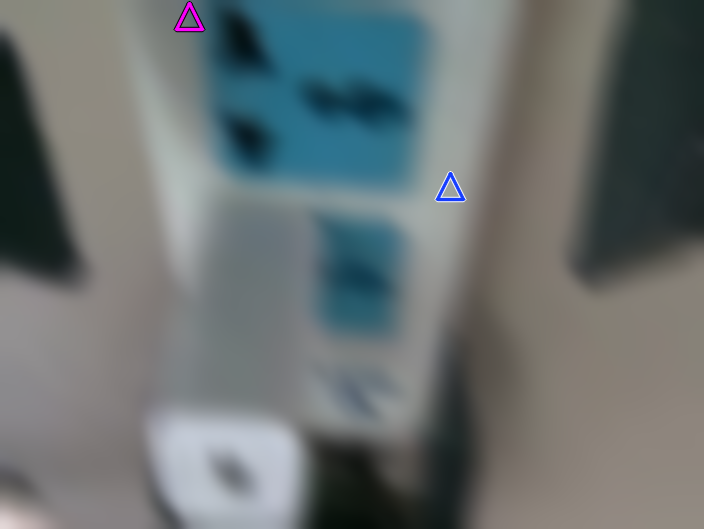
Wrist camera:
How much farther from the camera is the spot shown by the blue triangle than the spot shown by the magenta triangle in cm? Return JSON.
{"answer_cm": 2.6}
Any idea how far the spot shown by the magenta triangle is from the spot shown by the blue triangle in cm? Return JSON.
{"answer_cm": 5.1}
